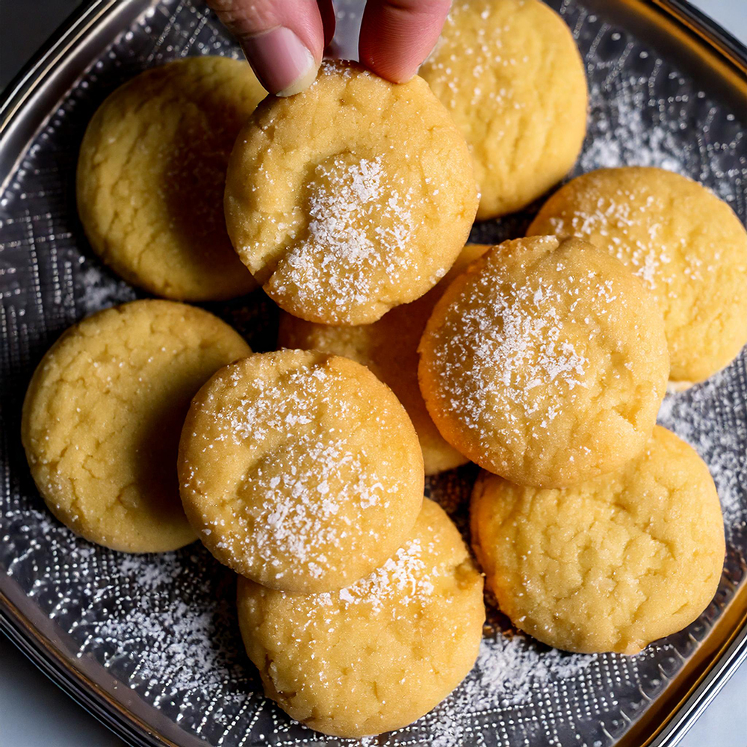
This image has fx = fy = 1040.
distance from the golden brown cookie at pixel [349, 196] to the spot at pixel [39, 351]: 3.9 in
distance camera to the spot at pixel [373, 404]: 9.6 in
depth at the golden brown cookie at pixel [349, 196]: 9.4 in
